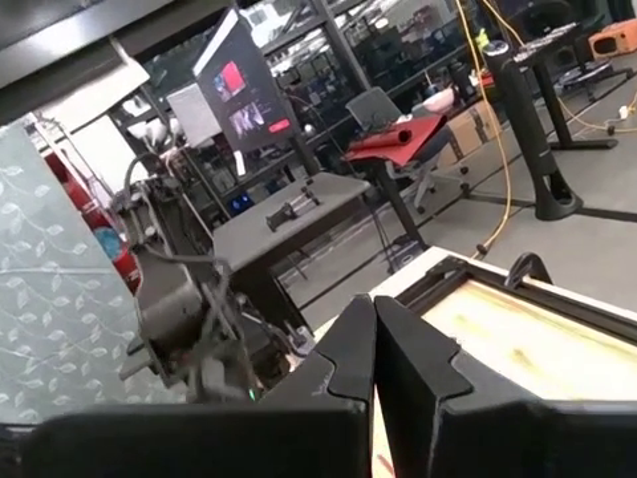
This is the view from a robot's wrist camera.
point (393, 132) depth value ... 2.44 metres.
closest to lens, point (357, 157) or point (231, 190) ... Point (357, 157).
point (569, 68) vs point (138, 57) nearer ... Point (138, 57).
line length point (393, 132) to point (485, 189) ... 1.12 metres.
